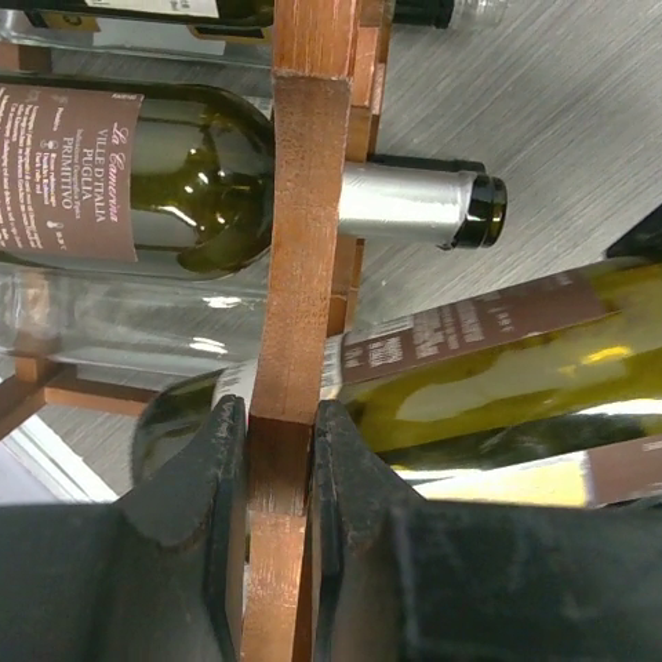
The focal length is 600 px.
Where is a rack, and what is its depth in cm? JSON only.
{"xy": [331, 33], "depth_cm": 10.5}
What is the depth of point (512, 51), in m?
0.329
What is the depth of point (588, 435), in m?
0.163
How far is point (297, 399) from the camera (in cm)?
13.4
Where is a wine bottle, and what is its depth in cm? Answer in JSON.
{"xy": [604, 385], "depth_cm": 16.1}
